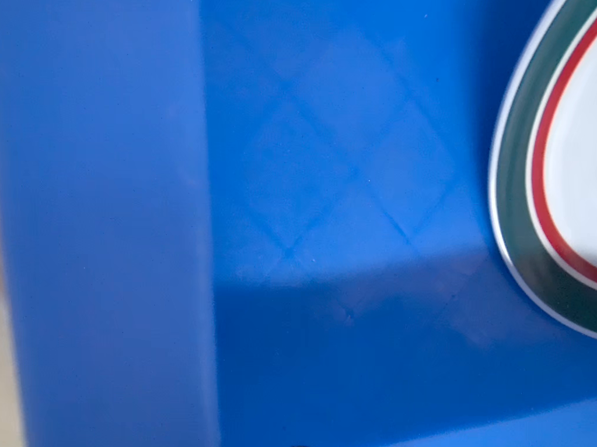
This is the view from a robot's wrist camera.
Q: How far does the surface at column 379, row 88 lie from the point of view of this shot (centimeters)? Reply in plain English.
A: Around 14.9 cm.
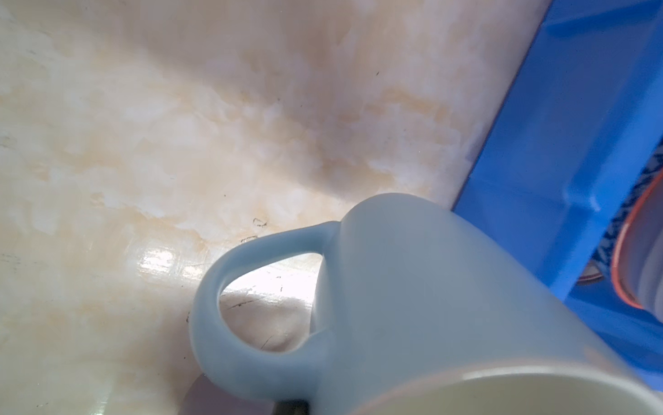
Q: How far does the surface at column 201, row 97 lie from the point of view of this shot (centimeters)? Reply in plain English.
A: Around 16.9 cm.
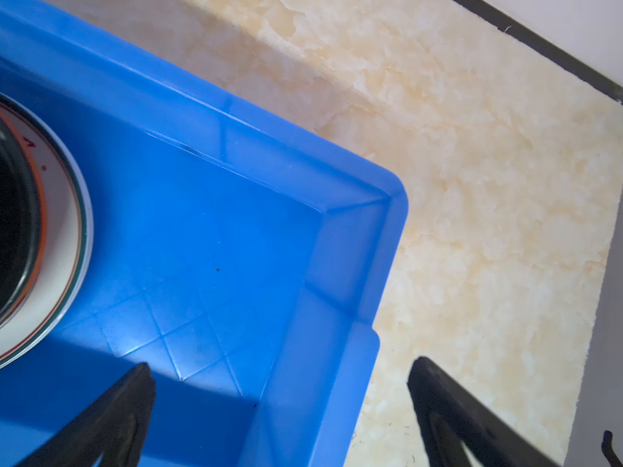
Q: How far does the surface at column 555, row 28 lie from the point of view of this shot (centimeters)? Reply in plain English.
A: Around 33.5 cm.
